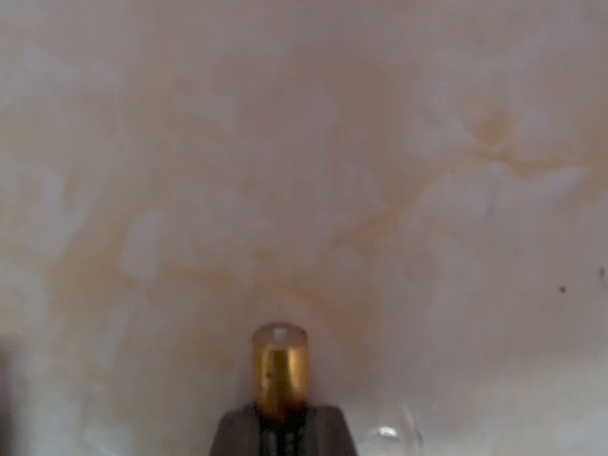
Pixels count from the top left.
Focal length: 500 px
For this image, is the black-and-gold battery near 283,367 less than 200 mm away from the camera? Yes.
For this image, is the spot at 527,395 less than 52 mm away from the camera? No.
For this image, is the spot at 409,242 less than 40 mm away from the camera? No.
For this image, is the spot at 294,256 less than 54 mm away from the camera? No.
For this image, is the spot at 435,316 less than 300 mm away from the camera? Yes.
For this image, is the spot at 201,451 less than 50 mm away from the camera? No.
